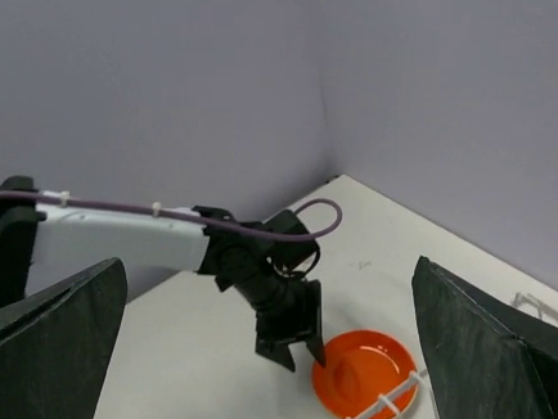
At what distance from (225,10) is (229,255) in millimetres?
508

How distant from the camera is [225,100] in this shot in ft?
3.177

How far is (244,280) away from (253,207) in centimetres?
51.9

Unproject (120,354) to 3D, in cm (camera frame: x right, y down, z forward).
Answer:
(-27.5, 25.1, 87.8)

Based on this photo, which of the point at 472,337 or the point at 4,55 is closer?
the point at 472,337

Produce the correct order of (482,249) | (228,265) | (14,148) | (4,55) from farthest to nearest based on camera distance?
(482,249)
(14,148)
(4,55)
(228,265)

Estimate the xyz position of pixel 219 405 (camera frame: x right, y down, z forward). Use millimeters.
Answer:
(-91, 297, 766)

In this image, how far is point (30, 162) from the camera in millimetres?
798

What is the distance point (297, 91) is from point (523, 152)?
48.6 centimetres

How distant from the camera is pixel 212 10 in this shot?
2.882 feet

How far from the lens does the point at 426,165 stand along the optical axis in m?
0.937

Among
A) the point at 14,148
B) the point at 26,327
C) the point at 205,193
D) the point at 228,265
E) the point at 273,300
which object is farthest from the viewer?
the point at 205,193

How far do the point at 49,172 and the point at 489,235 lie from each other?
756 millimetres

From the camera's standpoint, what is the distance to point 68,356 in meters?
0.113

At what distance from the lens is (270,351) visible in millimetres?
711

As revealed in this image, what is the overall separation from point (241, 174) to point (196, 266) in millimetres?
509

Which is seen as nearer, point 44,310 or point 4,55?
point 44,310

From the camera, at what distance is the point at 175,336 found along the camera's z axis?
2.917ft

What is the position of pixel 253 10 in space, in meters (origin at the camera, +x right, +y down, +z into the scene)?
(-0.046, -0.365, 0.926)

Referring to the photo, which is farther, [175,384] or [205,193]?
[205,193]

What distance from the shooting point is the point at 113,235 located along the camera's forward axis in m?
0.517

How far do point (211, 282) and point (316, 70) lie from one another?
0.494 meters

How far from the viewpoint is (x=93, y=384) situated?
0.127 meters
